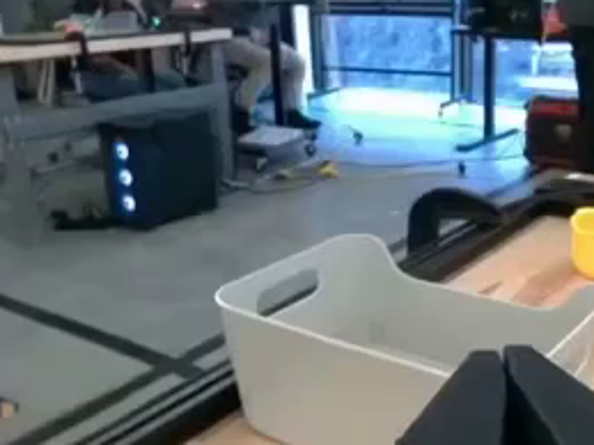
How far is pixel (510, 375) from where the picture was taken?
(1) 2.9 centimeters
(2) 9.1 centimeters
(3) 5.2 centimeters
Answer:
2
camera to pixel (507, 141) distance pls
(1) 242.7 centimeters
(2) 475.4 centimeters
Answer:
2
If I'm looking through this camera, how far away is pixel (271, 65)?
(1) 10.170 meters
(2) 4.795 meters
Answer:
2
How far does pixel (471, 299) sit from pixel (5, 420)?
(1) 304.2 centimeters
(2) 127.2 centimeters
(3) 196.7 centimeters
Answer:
3
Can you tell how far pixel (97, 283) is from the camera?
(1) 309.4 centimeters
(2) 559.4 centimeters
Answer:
1
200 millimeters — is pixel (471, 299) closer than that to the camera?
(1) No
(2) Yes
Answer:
1
